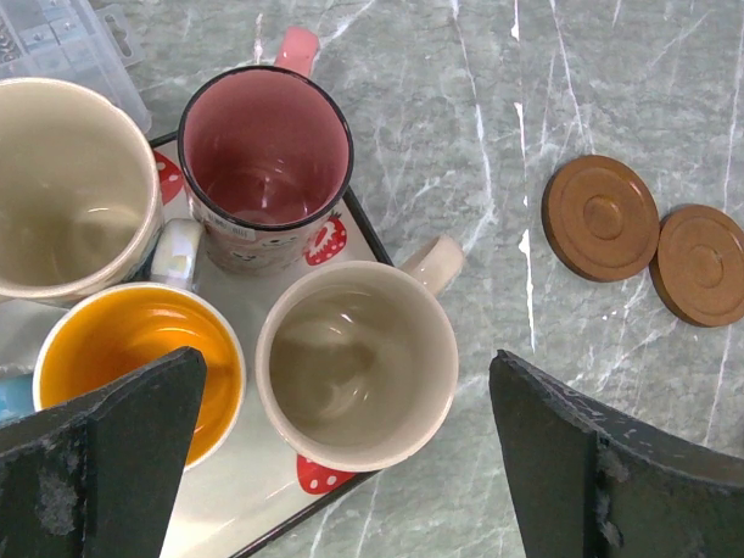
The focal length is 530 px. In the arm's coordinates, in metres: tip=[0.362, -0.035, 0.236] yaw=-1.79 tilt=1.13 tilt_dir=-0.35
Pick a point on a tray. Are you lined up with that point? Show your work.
Tray: pixel (253, 490)
Where the gripper would land, going straight down: (272, 390)
Offset right in the picture ≈ -0.008 m
Offset up in the picture ≈ -0.064 m
Picture right, in the arm's axes = (cos(yaw), sin(yaw)) = (cos(-1.79), sin(-1.79)) = (-0.217, -0.976)
Picture up, in the arm's axes = (-sin(yaw), cos(yaw)) = (0.976, -0.217)
Move = offset right · picture right + offset up · picture up = -0.008 · (-0.217, -0.976) + (-0.064) · (0.976, -0.217) = (-0.061, 0.022) m
Goal = tip + move = (0.362, -0.035) + (-0.061, 0.022) = (0.301, -0.013) m
Length of the move = √((-0.061)² + 0.022²) = 0.065 m
Lined up (within 0.02 m)? 0.065 ≥ 0.02, so no
